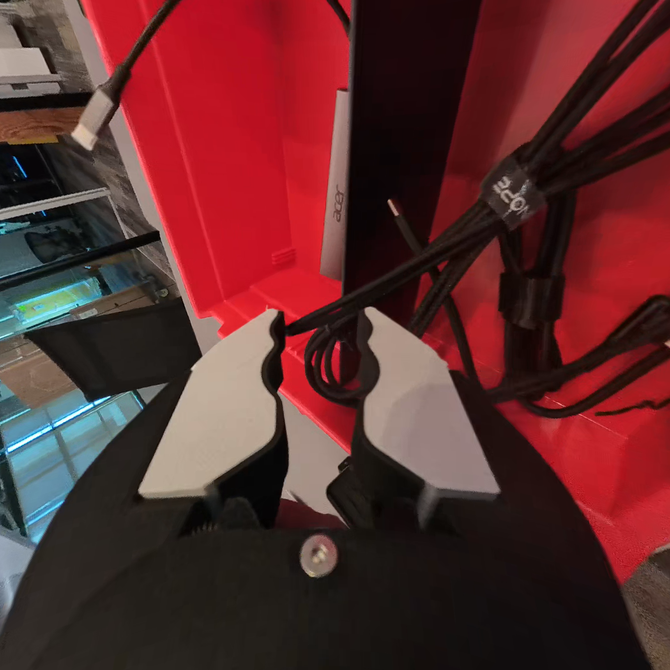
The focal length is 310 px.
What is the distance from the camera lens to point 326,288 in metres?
0.267

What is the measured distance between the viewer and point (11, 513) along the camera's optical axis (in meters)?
3.774

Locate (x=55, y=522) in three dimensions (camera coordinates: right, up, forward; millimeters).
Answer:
(-51, -34, 54)

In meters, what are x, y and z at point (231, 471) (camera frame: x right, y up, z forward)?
(-0.022, -0.028, 0.064)

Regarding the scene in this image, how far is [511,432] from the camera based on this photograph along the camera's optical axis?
0.075 meters

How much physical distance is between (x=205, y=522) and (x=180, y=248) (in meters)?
0.205

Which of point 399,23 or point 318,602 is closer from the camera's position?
point 318,602

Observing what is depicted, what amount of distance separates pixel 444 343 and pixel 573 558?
168 mm

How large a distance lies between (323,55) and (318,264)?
0.446 ft

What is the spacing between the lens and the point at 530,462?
6.9 centimetres

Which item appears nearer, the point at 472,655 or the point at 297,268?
the point at 472,655

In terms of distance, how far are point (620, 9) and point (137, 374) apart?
50.01 inches

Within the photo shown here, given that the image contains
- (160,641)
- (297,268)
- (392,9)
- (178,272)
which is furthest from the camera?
(178,272)

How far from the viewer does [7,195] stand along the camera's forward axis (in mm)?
4686

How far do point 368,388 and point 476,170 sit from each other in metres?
0.122

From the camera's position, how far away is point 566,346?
0.164 metres

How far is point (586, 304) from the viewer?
0.493 ft

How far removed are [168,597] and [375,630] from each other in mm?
29

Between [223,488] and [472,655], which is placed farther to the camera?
[223,488]

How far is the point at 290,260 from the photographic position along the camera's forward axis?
29.0cm

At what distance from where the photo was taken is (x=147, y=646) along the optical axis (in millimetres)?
39

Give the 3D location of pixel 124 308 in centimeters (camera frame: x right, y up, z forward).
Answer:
(-227.4, 29.5, 326.2)

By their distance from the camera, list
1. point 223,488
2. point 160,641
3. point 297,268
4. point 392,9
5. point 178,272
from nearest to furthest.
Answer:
point 160,641 → point 223,488 → point 392,9 → point 297,268 → point 178,272
